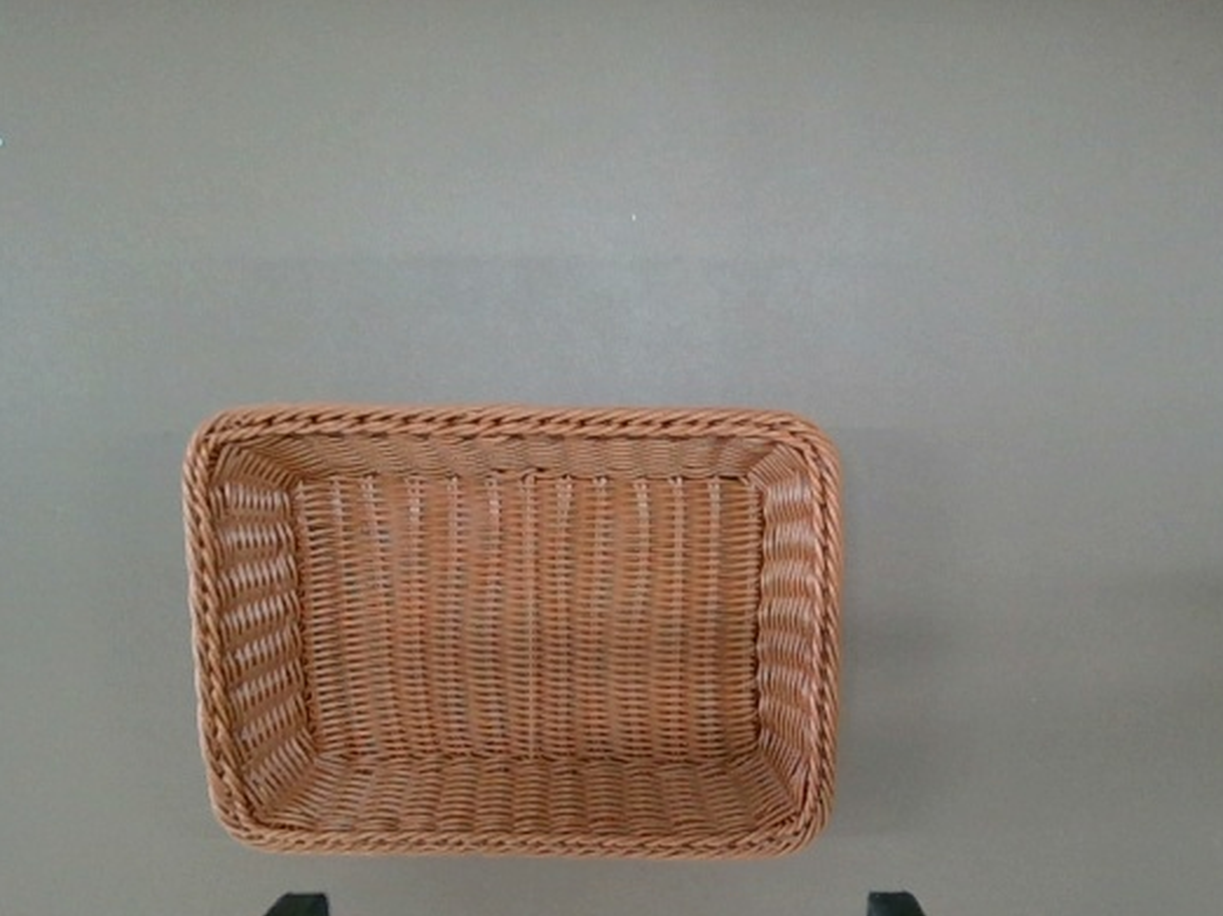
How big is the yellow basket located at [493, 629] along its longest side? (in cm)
33.4
